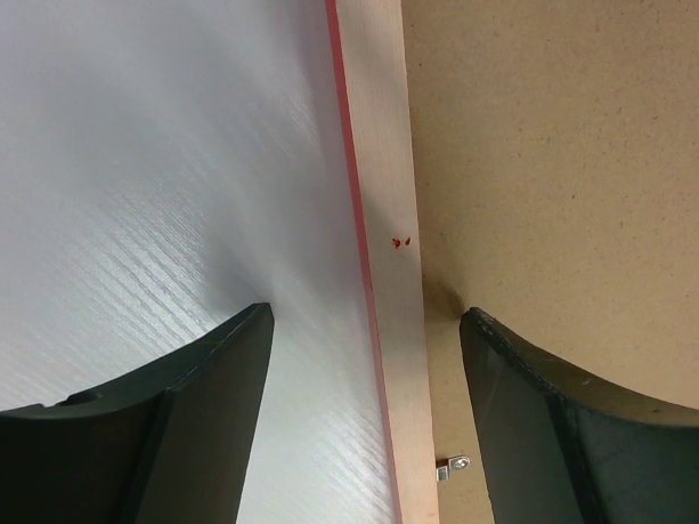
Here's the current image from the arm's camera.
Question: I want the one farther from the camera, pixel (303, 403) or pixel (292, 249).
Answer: Pixel (303, 403)

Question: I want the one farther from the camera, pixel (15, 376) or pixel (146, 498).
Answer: Pixel (15, 376)

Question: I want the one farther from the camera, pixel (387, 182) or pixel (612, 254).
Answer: Pixel (612, 254)

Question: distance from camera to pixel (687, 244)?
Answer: 15.4cm

